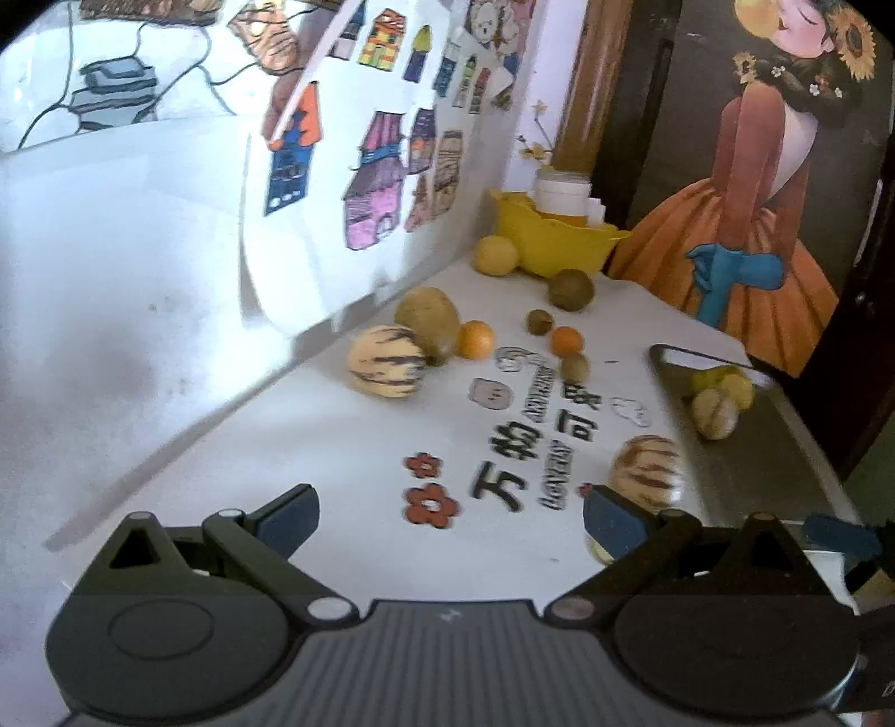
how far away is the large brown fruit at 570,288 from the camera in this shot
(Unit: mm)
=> 485 millimetres
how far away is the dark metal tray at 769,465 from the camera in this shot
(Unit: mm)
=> 309 millimetres
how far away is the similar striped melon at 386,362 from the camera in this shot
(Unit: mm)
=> 259 millimetres
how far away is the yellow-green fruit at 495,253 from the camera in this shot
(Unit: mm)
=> 523 millimetres
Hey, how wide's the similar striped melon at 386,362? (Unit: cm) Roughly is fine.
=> 5 centimetres
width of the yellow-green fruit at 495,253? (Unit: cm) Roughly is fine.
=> 6 centimetres
